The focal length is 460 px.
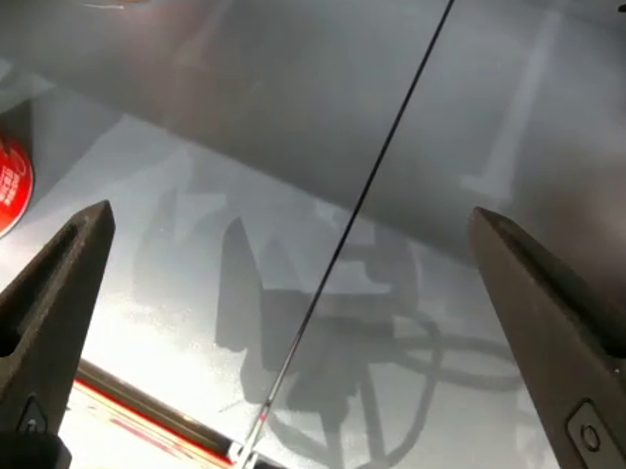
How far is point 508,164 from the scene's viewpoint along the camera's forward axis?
0.914 feet

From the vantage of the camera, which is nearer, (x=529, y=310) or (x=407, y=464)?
(x=529, y=310)

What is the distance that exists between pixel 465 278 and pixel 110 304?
186 millimetres

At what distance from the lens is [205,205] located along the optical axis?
25.4cm

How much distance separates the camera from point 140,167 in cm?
25.8

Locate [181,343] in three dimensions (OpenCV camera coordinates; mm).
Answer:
(-67, 56, 229)

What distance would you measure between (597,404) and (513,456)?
0.169 m

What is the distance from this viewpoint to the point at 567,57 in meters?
0.306

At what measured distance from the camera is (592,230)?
0.883 feet

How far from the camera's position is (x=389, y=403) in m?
0.228

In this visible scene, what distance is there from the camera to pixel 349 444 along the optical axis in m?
0.220

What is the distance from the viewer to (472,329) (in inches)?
9.60

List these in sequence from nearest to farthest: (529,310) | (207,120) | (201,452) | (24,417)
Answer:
(24,417), (529,310), (201,452), (207,120)

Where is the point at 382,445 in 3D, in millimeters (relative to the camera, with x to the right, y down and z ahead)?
(32, 99, 221)

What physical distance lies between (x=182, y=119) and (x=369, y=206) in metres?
0.121

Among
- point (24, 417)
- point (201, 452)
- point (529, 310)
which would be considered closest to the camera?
point (24, 417)

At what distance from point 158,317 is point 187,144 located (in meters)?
0.101

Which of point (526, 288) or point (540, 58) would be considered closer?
point (526, 288)

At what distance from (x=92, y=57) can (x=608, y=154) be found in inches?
12.43

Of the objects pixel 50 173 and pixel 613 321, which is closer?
pixel 613 321

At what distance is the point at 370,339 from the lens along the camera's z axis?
238 mm

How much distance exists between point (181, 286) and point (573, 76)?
266mm

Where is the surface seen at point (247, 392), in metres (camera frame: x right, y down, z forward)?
(-0.032, 0.077, 0.224)
